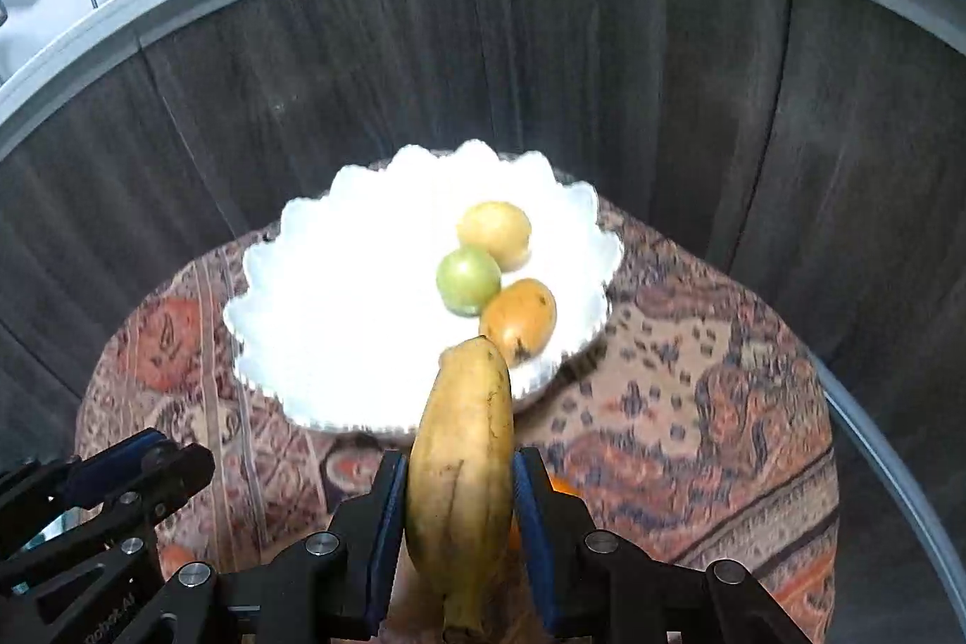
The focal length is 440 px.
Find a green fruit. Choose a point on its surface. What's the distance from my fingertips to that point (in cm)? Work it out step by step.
Where the fingertips would meet: pixel (462, 465), depth ≈ 12.9 cm
Green fruit: pixel (466, 273), depth ≈ 30.1 cm
Ahead = object depth − fingertip depth = 30.1 − 12.9 = 17.2 cm
Right of the fingertips ≈ 0.4 cm
Down from the fingertips ≈ -8.7 cm
Total distance = √(ahead² + right² + down²) = √(17.2² + 0.4² + (-8.7)²) = 19.3 cm
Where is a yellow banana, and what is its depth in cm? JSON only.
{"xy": [458, 485], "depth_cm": 10.8}
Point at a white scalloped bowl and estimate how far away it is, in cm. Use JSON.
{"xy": [341, 324], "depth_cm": 34.1}
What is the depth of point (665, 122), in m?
0.345
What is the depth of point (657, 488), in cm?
23.2
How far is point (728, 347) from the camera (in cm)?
27.8
